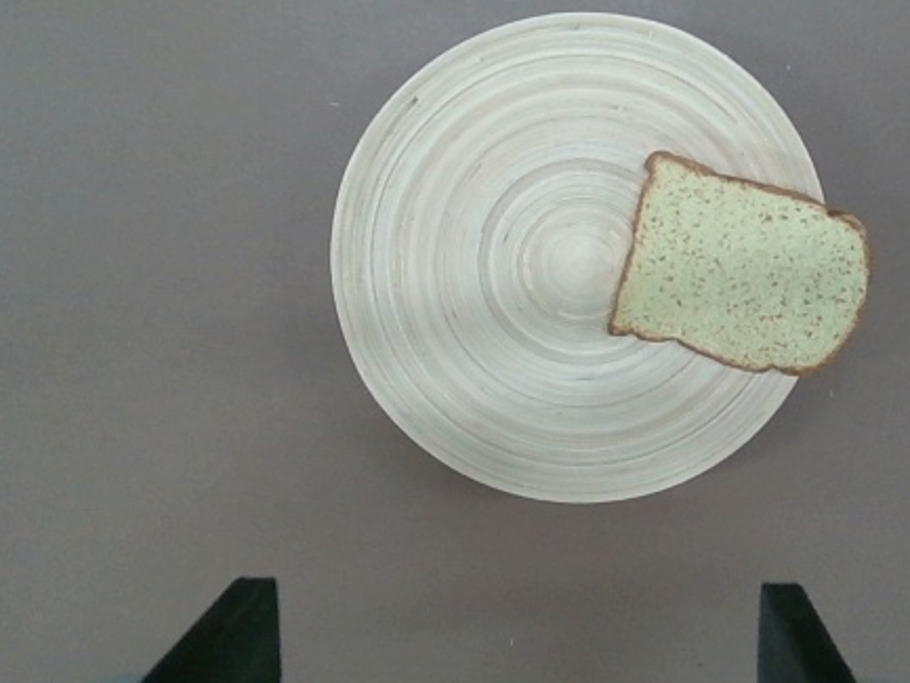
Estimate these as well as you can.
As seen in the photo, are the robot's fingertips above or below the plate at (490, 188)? below
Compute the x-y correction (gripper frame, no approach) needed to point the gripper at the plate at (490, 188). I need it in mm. left 42; up 95
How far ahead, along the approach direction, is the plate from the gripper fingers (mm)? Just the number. 349
